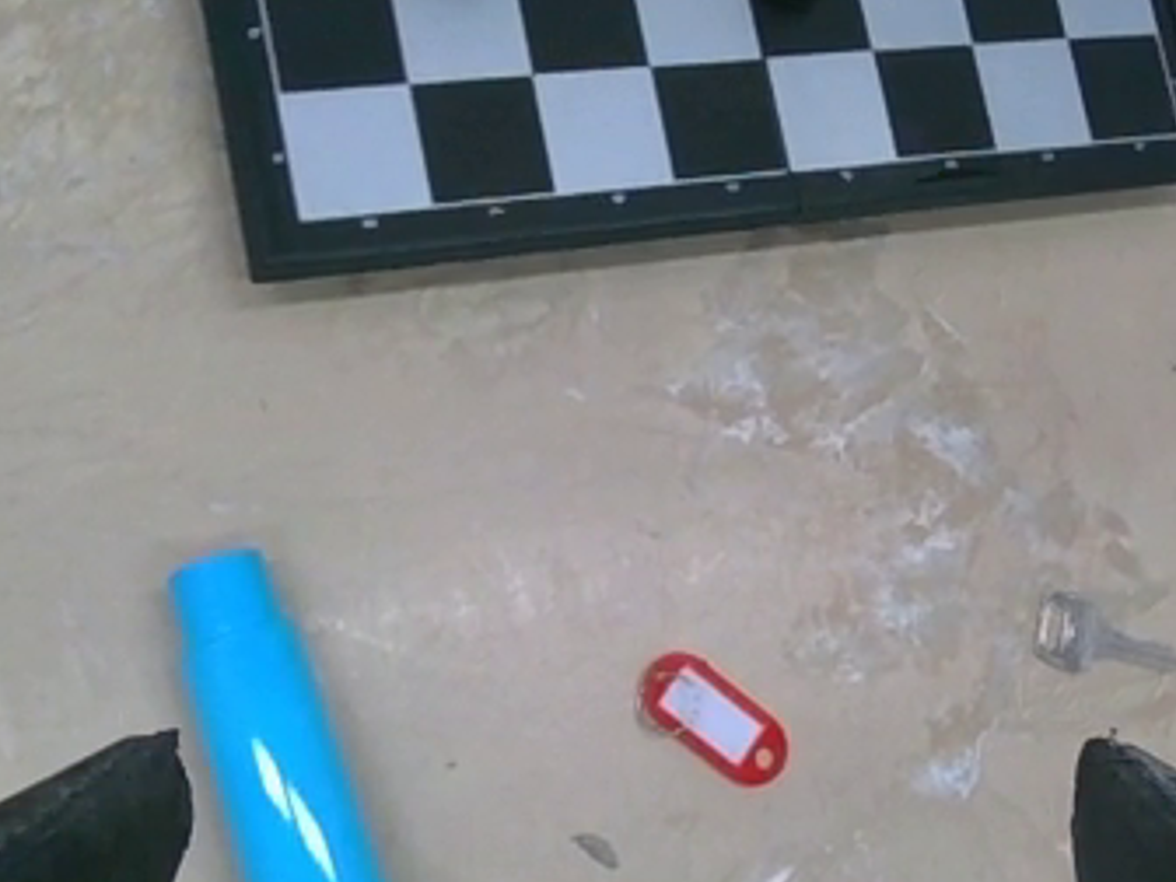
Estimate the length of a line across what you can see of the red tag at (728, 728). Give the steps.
Actual span: about 5.0 cm
Opposite edges: (645, 671), (783, 765)
Span in the image = sqrt((783 - 645)^2 + (765 - 671)^2) = 167 px
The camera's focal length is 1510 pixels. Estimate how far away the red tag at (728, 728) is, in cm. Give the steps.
Distance from the camera = focal length * actual span / span in the image = 1510 * 5.0 / 167 = 45.2 cm
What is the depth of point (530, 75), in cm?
42.9
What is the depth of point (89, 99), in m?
0.410
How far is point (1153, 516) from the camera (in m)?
0.494
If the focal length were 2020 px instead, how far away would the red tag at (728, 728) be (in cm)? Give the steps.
Distance from the camera = focal length * actual span / span in the image = 2020 * 5.0 / 167 = 60.5 cm
